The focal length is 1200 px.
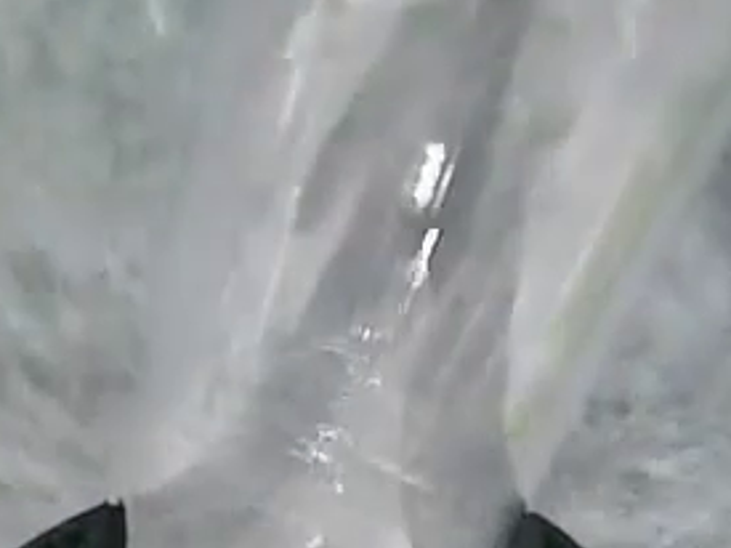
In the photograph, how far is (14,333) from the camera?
0.147 metres

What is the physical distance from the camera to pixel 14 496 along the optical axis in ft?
0.530

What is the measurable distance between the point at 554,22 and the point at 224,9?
0.033 meters

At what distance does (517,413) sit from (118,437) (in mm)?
51

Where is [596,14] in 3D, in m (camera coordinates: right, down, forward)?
(0.021, -0.024, 0.115)

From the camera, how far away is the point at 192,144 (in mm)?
131

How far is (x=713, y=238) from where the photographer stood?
0.439 feet

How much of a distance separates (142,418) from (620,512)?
0.062m

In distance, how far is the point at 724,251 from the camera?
0.135 m

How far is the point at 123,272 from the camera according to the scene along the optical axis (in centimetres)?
14.1

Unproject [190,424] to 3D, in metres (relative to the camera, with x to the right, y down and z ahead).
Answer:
(-0.022, 0.018, 0.145)

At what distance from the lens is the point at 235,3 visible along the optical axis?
122mm

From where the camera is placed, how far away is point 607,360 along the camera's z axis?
0.142 metres

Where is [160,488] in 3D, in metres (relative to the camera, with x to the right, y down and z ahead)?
(-0.026, 0.027, 0.150)

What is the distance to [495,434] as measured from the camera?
0.466 ft

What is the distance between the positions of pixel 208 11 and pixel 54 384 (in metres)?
0.054

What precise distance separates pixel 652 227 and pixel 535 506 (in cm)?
4.2

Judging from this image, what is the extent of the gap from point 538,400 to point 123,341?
0.051 meters
